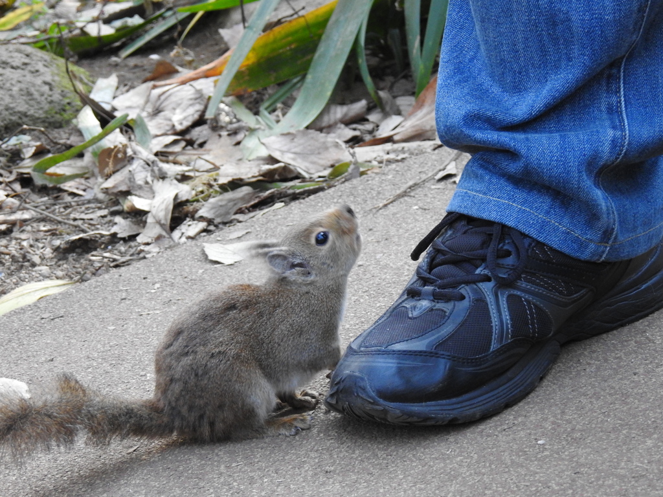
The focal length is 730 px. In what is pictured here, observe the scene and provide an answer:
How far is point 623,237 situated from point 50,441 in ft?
5.46

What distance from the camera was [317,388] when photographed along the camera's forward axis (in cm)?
249

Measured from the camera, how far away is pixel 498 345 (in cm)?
203

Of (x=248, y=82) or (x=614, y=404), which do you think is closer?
(x=614, y=404)

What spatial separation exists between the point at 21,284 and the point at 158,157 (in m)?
1.38

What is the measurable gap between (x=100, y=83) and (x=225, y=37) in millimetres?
1051

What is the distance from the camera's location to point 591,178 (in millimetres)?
2025

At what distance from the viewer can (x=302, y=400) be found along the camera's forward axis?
2350 mm

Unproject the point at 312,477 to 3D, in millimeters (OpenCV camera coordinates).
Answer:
(-49, 582, 1863)

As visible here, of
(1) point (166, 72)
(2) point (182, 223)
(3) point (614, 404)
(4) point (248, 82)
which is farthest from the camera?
(1) point (166, 72)

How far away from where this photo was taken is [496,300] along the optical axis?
208cm

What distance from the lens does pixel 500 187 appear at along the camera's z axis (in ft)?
7.20

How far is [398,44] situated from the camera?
530cm

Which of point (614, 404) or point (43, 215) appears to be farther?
point (43, 215)

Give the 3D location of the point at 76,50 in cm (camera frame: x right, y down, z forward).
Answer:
(-236, -183, 679)

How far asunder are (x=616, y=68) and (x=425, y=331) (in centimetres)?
89

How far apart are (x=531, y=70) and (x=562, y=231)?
48 centimetres

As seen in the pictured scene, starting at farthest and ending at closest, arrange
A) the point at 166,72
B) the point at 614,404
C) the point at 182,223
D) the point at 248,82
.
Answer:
the point at 166,72, the point at 248,82, the point at 182,223, the point at 614,404

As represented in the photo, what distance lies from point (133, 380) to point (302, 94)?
8.67ft

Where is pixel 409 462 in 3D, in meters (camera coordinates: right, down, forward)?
(0.20, 0.54, 1.85)

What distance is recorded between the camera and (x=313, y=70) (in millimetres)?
4699

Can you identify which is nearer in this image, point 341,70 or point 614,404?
point 614,404

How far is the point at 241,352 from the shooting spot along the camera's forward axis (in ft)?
7.14
